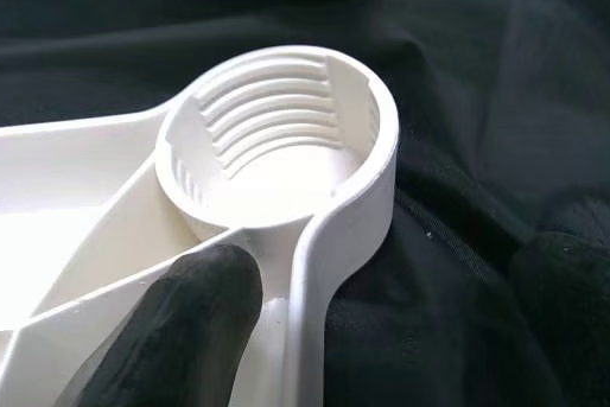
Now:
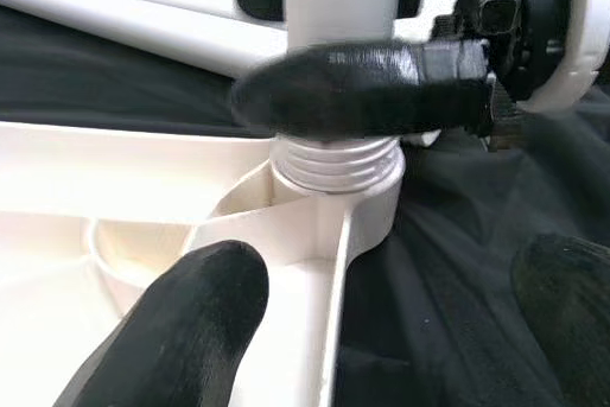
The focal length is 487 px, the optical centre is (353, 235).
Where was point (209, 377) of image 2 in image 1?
on the gripper
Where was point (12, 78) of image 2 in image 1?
out of view
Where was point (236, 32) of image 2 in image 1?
out of view
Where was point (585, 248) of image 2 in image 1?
on the gripper
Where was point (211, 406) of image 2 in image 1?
on the gripper
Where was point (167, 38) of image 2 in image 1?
out of view
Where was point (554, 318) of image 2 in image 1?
on the gripper
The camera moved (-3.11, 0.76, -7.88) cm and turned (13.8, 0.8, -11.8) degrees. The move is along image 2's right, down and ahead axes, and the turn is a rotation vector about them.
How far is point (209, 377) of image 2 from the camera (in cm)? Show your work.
In image 1: it moves with the camera, so can't triangulate
Depth by eye ≈ 6.7 cm
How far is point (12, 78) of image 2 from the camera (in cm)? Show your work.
In image 1: out of view, so can't triangulate
Depth by eye ≈ 29.3 cm
